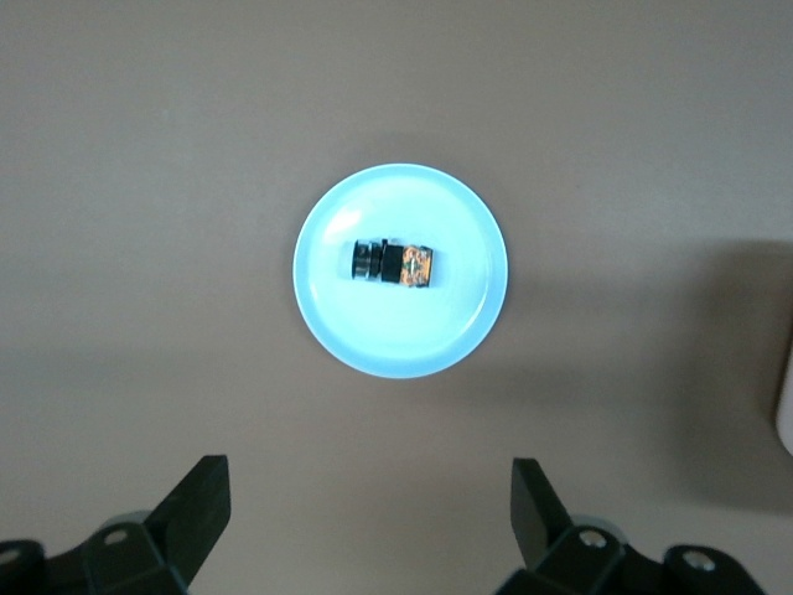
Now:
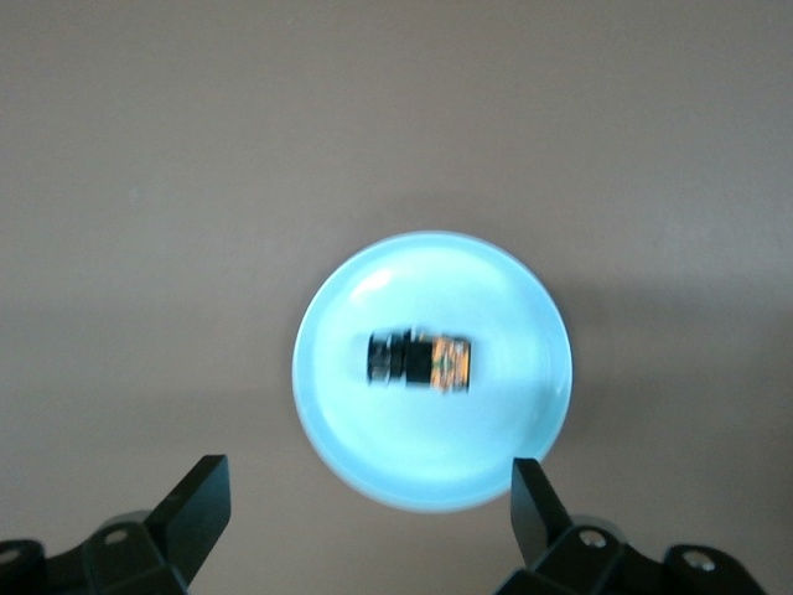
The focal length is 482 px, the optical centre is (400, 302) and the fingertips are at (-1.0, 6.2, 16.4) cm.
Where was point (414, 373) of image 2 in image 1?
[387, 274]
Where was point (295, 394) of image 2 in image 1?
[294, 286]
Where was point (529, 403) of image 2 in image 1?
[474, 300]
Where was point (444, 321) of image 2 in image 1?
[413, 235]
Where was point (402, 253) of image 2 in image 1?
[384, 179]
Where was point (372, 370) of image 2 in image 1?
[355, 268]
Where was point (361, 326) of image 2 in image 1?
[348, 235]
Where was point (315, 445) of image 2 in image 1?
[310, 329]
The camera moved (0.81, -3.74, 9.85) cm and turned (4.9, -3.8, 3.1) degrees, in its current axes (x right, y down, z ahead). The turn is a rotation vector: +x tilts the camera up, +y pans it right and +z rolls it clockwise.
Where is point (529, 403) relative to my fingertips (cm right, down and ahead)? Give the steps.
Same point in image 1: (474, 300)
Lens distortion: small
Without the rotation = (474, 300) rotated by (-4.9, 3.8, -3.1) degrees = (508, 337)
Parallax in y = 337 − 403 = -66 px
Pixels from centre = 337 − 302 = 35 px
Depth = (focal length × move down − pixels from centre × move ahead) ÷ parallax = (482 × (-3.74) − 35 × 9.85) ÷ (-66) = (-1802.68 − 344.75) ÷ (-66) = -2147.43 ÷ (-66) = 32.5 cm
Right of the camera = (x − centre x) × depth ÷ focal length = (529 − 400) × 32.5 ÷ 482 = 8.7 cm
Down from the camera = (y − centre y) × depth ÷ focal length = (403 − 302) × 32.5 ÷ 482 = 6.8 cm
Offset = (right, down, depth) − fingertips = (8.7, 6.8, 32.5) − (-1.0, 6.2, 16.4) = (9.7, 0.6, 16.1) cm
Between the fingers? no
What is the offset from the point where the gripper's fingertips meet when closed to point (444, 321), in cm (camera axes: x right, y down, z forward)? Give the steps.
Same point in image 1: (413, 235)
Lens distortion: small
Without the rotation = (413, 235) rotated by (-4.9, 3.8, -3.1) degrees = (442, 275)
Parallax in y = 275 − 321 = -46 px
Pixels from centre = 275 − 302 = -27 px
Depth = (focal length × move down − pixels from centre × move ahead) ÷ parallax = (482 × (-3.74) − (-27) × 9.85) ÷ (-46) = (-1802.68 − (-265.95)) ÷ (-46) = -1536.73 ÷ (-46) = 33.4 cm
Right of the camera = (x − centre x) × depth ÷ focal length = (444 − 400) × 33.4 ÷ 482 = 3.0 cm
Down from the camera = (y − centre y) × depth ÷ focal length = (321 − 302) × 33.4 ÷ 482 = 1.3 cm
Offset = (right, down, depth) − fingertips = (3.0, 1.3, 33.4) − (-1.0, 6.2, 16.4) = (4.0, -4.9, 17.0) cm
Between the fingers? no
